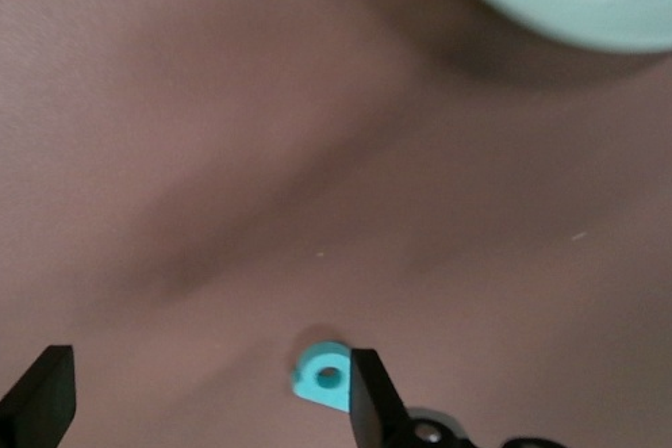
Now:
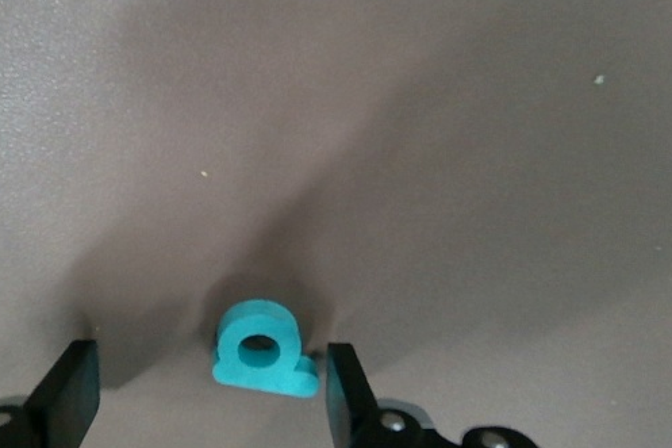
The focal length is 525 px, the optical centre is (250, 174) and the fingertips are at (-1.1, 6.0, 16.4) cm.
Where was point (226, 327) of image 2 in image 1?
[310, 359]
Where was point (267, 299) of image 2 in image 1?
[337, 342]
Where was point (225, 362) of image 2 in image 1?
[306, 382]
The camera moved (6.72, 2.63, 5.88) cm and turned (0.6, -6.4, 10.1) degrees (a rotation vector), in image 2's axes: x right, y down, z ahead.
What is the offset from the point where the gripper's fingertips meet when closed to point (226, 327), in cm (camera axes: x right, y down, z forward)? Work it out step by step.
Same point in image 1: (310, 359)
Lens distortion: small
Corrected for the turn = (310, 359) rotated by (-0.6, 6.4, -10.1) degrees = (404, 350)
Shift in x = 404 - 226 = 178 px
Pixels from centre = 404 - 250 = 154 px
Depth = (focal length * move right - pixels from centre * move ahead) / shift = (525 * 6.72 - 154 * 5.88) / 178 = (3528 - 905.52) / 178 = 2622.48 / 178 = 14.7 cm
Right of the camera = (x - centre x) * depth / focal length = (226 - 250) * 14.7 / 525 = -0.7 cm
Down from the camera = (y - centre y) * depth / focal length = (327 - 174) * 14.7 / 525 = 4.3 cm
From the fingertips = (right, down, depth) - fingertips = (-0.7, 4.3, 14.7) - (-1.1, 6.0, 16.4) = (0.4, -1.7, -1.7) cm
Between the fingers? no
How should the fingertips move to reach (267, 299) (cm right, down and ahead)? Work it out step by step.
Same point in image 1: (337, 342)
Lens distortion: small
Corrected for the turn = (337, 342) rotated by (-0.6, 6.4, -10.1) degrees = (429, 329)
Shift in x = 429 - 267 = 162 px
Pixels from centre = 429 - 250 = 179 px
Depth = (focal length * move right - pixels from centre * move ahead) / shift = (525 * 6.72 - 179 * 5.88) / 162 = (3528 - 1052.52) / 162 = 2475.48 / 162 = 15.3 cm
Right of the camera = (x - centre x) * depth / focal length = (267 - 250) * 15.3 / 525 = 0.5 cm
Down from the camera = (y - centre y) * depth / focal length = (299 - 174) * 15.3 / 525 = 3.6 cm
From the fingertips = (right, down, depth) - fingertips = (0.5, 3.6, 15.3) - (-1.1, 6.0, 16.4) = (1.6, -2.4, -1.1) cm
Between the fingers? no
